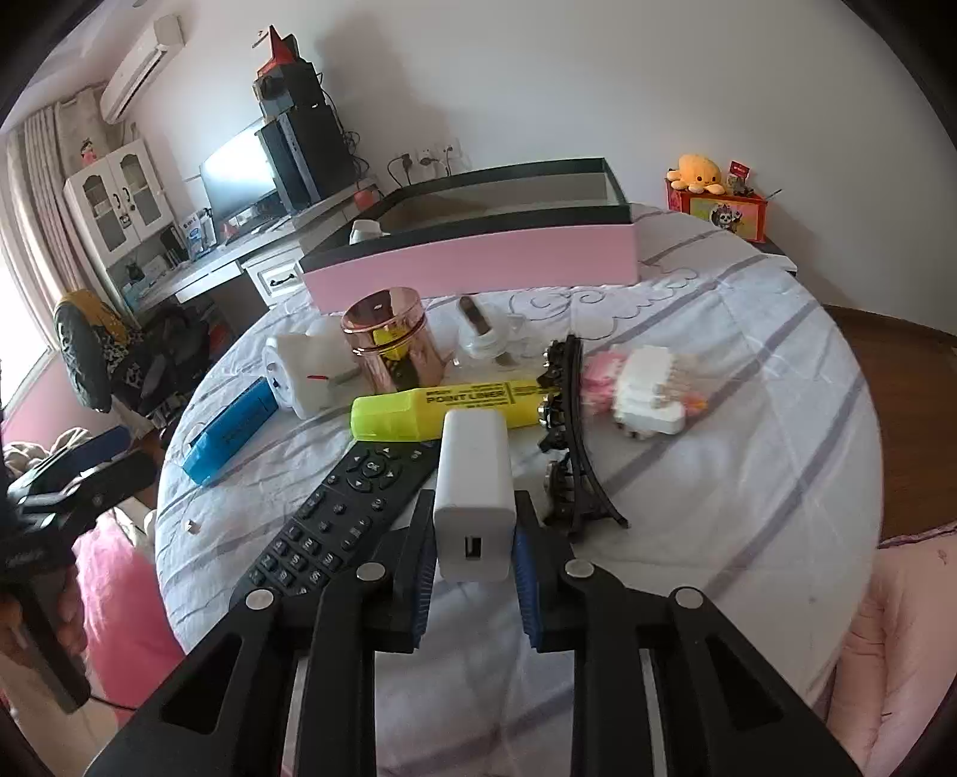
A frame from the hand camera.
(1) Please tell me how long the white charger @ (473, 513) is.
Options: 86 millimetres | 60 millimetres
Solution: 60 millimetres
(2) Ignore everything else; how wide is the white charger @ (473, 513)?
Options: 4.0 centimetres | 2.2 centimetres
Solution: 2.2 centimetres
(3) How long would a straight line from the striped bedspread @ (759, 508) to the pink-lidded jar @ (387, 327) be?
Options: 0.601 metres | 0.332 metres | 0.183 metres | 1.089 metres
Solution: 0.183 metres
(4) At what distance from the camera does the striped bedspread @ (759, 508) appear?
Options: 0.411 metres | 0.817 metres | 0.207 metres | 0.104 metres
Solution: 0.104 metres
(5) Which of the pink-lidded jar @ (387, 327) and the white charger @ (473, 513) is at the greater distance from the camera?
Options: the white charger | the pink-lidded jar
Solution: the pink-lidded jar
